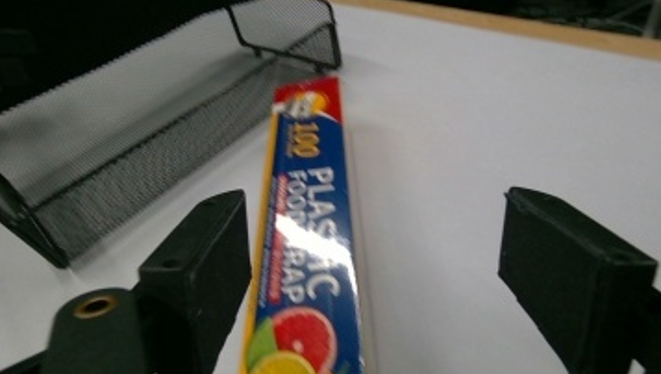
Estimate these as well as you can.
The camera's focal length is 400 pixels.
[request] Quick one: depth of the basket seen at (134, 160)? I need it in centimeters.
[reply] 29.3
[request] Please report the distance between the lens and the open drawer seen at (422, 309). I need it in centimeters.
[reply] Can't see any open drawer.
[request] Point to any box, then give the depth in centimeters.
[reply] (308, 243), 19.9 cm
